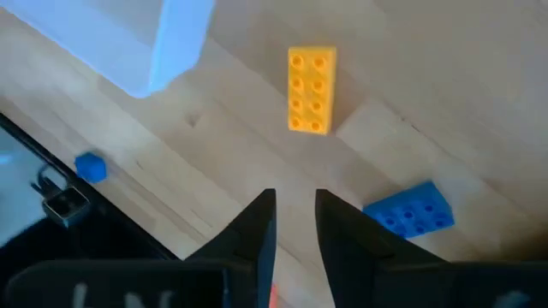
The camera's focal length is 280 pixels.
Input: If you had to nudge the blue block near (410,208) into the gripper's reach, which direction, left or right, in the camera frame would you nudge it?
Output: left
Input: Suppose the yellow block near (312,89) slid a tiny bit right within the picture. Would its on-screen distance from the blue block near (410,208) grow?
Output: no
